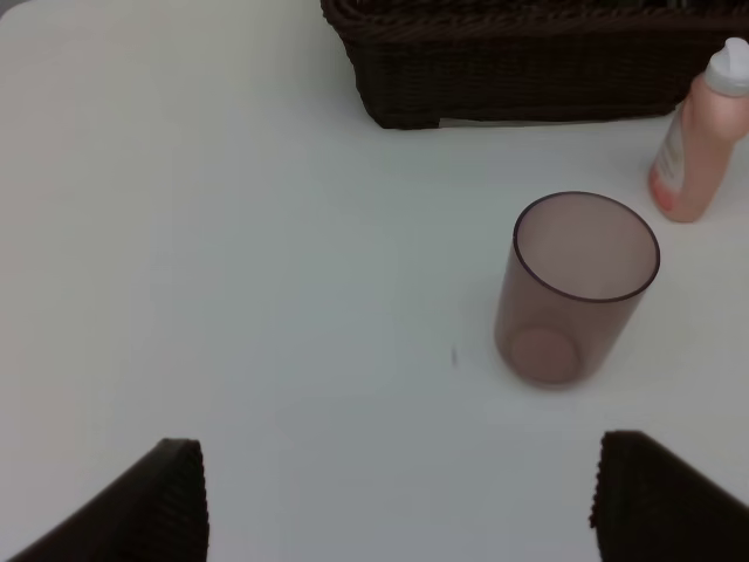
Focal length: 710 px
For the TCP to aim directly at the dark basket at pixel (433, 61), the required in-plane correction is 3.4 centimetres right and 2.8 centimetres up.
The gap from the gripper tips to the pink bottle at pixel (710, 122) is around 37.4 centimetres.
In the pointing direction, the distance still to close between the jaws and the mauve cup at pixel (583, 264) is 24.8 centimetres.
